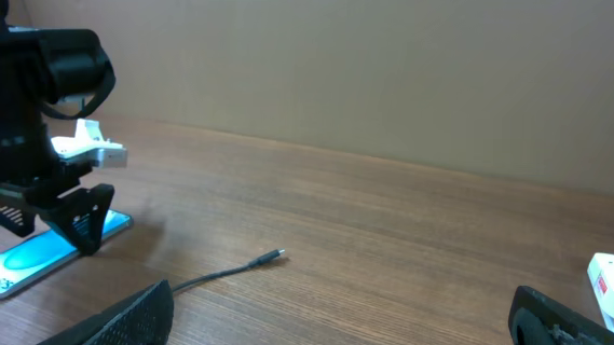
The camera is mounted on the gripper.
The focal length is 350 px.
For alignment with the phone at column 44, row 251, what lateral step should the arm take?
left 0.32 m
how far do the fingers have to go forward to get to the phone at column 44, row 251
around 0.23 m
